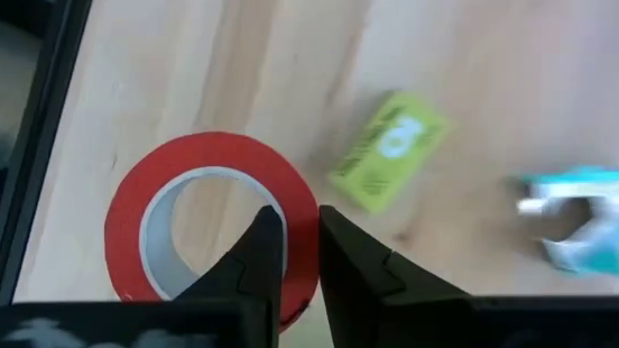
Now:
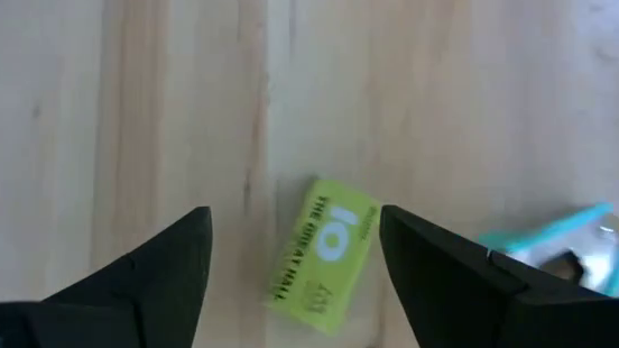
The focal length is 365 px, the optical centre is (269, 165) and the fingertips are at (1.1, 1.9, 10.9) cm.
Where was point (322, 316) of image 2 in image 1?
[373, 196]
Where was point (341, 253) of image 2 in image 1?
[401, 153]
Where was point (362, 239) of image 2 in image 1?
[422, 146]
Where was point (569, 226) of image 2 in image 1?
[595, 179]
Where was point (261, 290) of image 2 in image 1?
[328, 169]
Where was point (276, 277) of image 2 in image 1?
[342, 161]
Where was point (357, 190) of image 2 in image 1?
[427, 106]
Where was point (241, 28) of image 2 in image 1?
out of view
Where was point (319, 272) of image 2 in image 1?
[378, 163]
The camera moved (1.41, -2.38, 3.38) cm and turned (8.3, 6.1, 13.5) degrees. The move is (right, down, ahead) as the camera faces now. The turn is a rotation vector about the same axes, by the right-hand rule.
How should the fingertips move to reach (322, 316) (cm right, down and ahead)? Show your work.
Match in image 1: (373, 196)
Lens distortion: small
Without the rotation = (373, 196) rotated by (-8.3, -6.1, -13.5) degrees = (344, 228)
Disparity in y = 228 - 316 = -88 px
Pixels from centre = 228 - 165 = 63 px
Depth = (focal length * move down - pixels from centre * move ahead) / disparity = (365 * (-2.38) - 63 * 3.38) / (-88) = (-868.7 - 212.94) / (-88) = -1081.64 / (-88) = 12.3 cm
Right of the camera = (x - centre x) * depth / focal length = (322 - 269) * 12.3 / 365 = 1.8 cm
Down from the camera = (y - centre y) * depth / focal length = (316 - 165) * 12.3 / 365 = 5.1 cm
Offset = (right, down, depth) - fingertips = (1.8, 5.1, 12.3) - (1.1, 1.9, 10.9) = (0.7, 3.2, 1.4) cm
Would closing now pinch that exact spot? no
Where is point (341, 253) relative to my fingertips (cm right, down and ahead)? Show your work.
Match in image 1: (401, 153)
Lens distortion: small
Without the rotation = (401, 153) rotated by (-8.3, -6.1, -13.5) degrees = (359, 180)
Disparity in y = 180 - 253 = -73 px
Pixels from centre = 180 - 165 = 15 px
Depth = (focal length * move down - pixels from centre * move ahead) / disparity = (365 * (-2.38) - 15 * 3.38) / (-73) = (-868.7 - 50.7) / (-73) = -919.4 / (-73) = 12.6 cm
Right of the camera = (x - centre x) * depth / focal length = (341 - 269) * 12.6 / 365 = 2.5 cm
Down from the camera = (y - centre y) * depth / focal length = (253 - 165) * 12.6 / 365 = 3.0 cm
Offset = (right, down, depth) - fingertips = (2.5, 3.0, 12.6) - (1.1, 1.9, 10.9) = (1.4, 1.1, 1.7) cm
Would closing now pinch that exact spot? maybe
